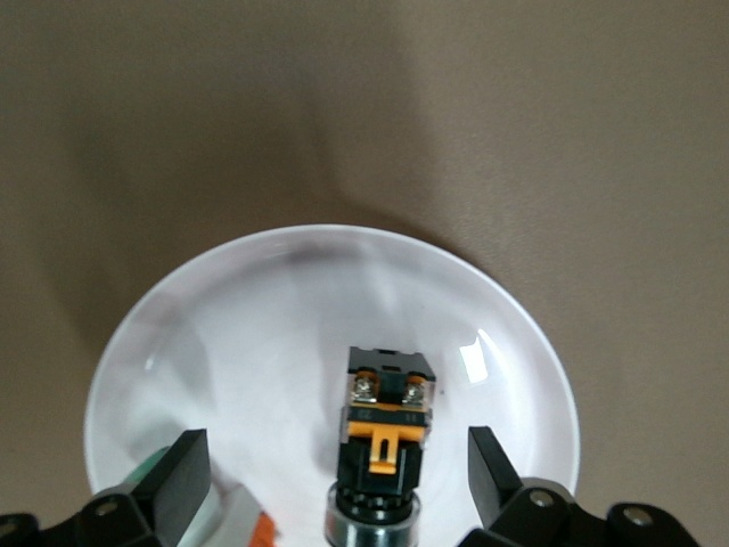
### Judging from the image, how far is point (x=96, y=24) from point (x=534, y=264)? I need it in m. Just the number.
0.177

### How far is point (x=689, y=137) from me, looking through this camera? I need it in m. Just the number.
0.156

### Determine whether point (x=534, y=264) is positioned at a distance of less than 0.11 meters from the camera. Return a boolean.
false

